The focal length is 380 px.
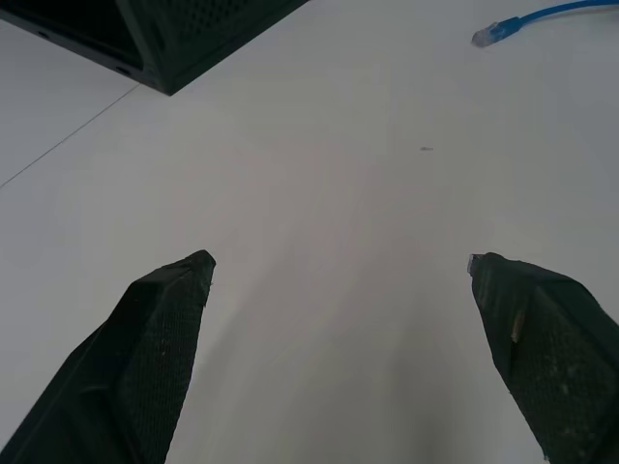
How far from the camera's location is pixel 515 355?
7.8 cm

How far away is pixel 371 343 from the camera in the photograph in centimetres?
13.8

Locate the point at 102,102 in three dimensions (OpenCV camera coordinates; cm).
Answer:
(-16.1, -10.2, 29.2)

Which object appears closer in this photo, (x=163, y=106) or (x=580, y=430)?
(x=580, y=430)

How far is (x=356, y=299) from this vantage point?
0.157 m

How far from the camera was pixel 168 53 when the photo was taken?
27.1 centimetres

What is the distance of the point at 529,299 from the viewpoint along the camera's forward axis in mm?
73

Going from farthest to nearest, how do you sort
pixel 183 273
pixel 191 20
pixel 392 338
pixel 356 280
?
pixel 191 20 > pixel 356 280 > pixel 392 338 > pixel 183 273

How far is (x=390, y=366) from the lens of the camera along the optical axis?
5.00 inches

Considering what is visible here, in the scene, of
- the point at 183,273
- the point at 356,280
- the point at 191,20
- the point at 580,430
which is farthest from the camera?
the point at 191,20

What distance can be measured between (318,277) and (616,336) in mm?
119

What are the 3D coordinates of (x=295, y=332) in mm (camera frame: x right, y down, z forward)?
(-5, 38, 149)

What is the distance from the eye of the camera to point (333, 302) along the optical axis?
0.519 feet

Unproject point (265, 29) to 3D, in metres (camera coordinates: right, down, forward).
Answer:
(-0.039, -0.181, 0.333)

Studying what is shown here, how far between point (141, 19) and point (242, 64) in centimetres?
8.3

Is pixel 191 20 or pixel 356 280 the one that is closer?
pixel 356 280

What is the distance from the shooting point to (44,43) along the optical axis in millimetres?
363

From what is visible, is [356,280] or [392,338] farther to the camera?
[356,280]

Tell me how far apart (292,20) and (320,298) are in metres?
0.287

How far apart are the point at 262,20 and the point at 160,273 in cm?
31.0

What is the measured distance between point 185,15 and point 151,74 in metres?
0.048

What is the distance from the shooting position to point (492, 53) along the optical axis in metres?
0.277

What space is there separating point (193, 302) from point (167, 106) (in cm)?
23.6
